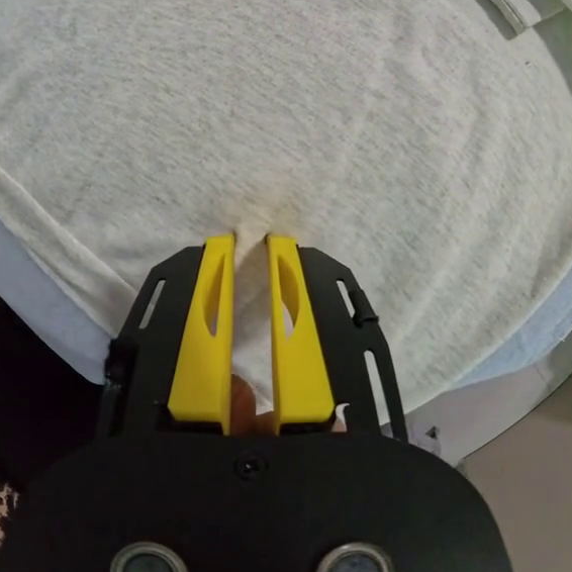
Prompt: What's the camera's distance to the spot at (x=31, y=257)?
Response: The distance between the lens and the spot at (x=31, y=257) is 22.9 cm.

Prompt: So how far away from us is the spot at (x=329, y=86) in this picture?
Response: The estimated depth of the spot at (x=329, y=86) from the camera is 15.6 cm.

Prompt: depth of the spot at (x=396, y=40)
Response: The estimated depth of the spot at (x=396, y=40) from the camera is 13.9 cm.

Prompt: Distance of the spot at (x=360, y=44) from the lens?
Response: Measured from the camera, the spot at (x=360, y=44) is 14.2 cm away.

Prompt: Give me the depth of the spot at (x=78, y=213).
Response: Looking through the camera, the spot at (x=78, y=213) is about 19.9 cm away.

